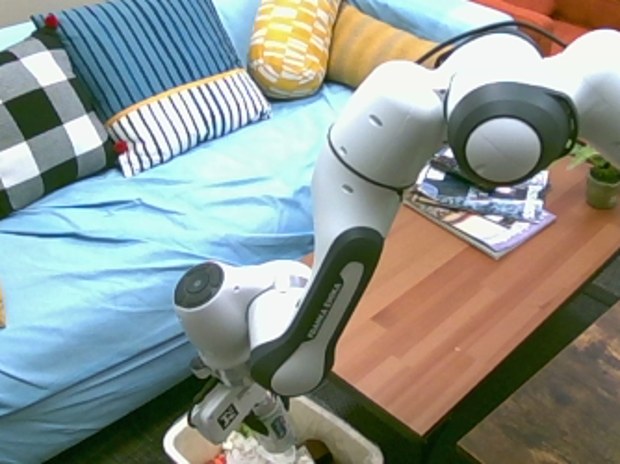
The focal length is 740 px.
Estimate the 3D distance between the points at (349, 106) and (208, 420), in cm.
47.7
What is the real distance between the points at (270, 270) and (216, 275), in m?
0.069
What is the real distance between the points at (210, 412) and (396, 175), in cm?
43.5
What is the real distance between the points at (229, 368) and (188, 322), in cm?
10.1
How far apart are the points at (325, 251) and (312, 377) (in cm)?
16.6
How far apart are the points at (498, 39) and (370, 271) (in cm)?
28.4
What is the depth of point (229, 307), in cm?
90.1
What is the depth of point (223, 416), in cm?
101.3
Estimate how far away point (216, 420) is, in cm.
99.8
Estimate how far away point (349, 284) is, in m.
0.822
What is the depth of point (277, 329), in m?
0.870
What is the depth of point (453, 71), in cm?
77.2
